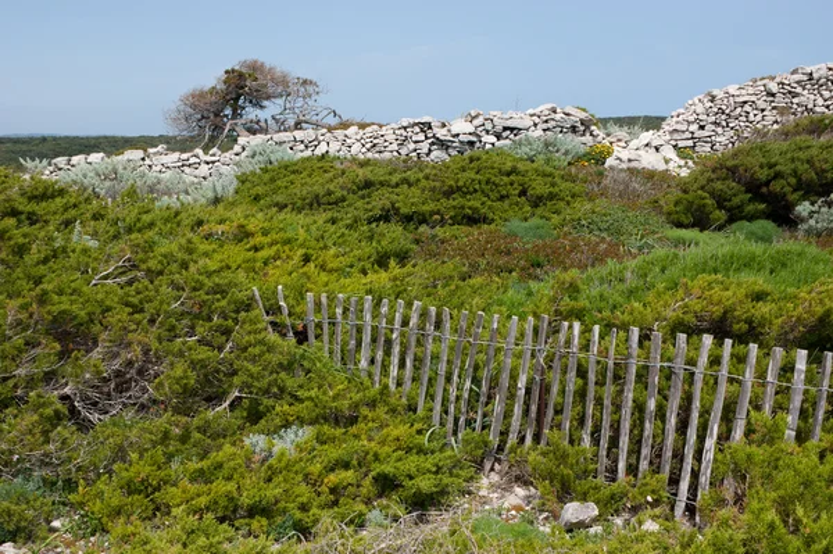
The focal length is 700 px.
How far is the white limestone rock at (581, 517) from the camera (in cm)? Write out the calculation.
Endpoints: (559, 514), (598, 514)
Real size: about 23.6 cm
Apparent size = 598 - 559 = 39 px
Distance = focal length * real size / apparent size = 700 * 23.6 / 39 = 423.6 cm
